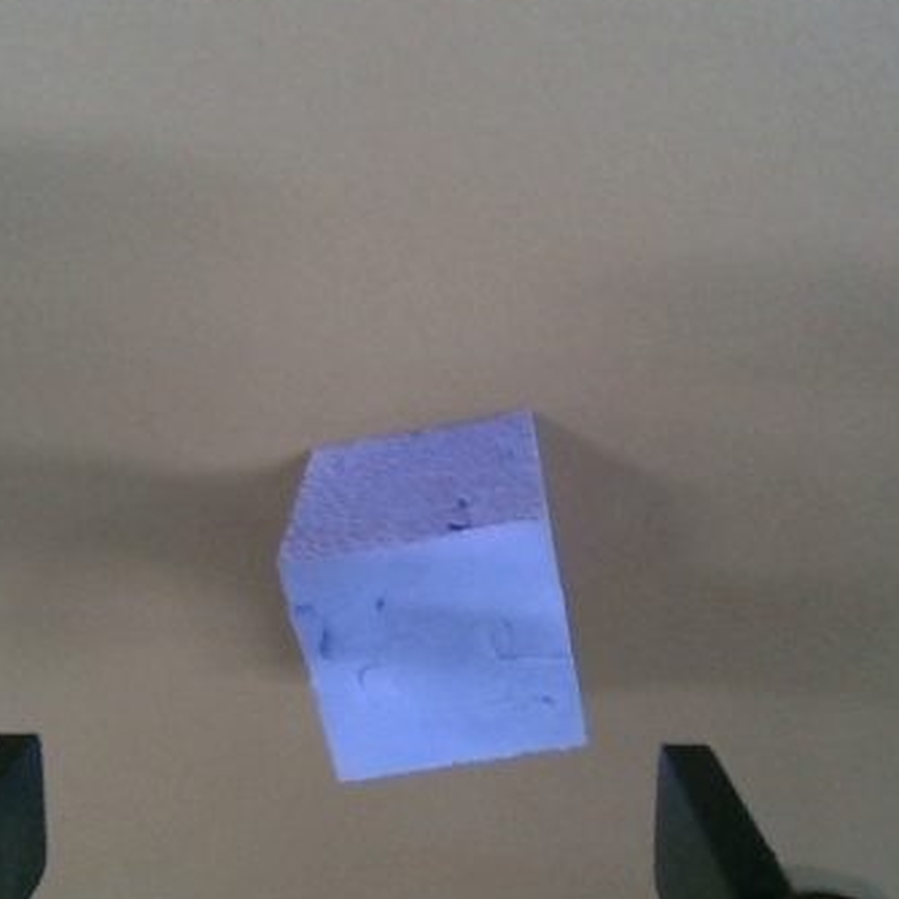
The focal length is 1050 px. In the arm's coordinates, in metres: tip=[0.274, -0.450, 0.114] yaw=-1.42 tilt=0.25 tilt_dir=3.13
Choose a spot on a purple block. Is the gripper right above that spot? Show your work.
Purple block: pixel (437, 606)
Spot straight below the gripper: (379, 596)
Offset right in the image: about 0.012 m
Offset up in the image: about -0.003 m
Image right, in the arm's axes = (cos(yaw), sin(yaw)) = (cos(-1.42), sin(-1.42)) = (0.150, -0.989)
Image up, in the arm's axes = (-sin(yaw), cos(yaw)) = (0.989, 0.150)
Move = offset right * image right + offset up * image up = 0.012 * (0.150, -0.989) + (-0.003) * (0.989, 0.150) = (-0.001, -0.012) m
Target = tip + move = (0.274, -0.450) + (-0.001, -0.012) = (0.273, -0.462) m
Distance to move = sqrt((-0.001)^2 + (-0.012)^2) = 0.012 m
Lined up (within 0.02 m)? 0.012 < 0.02, so yes
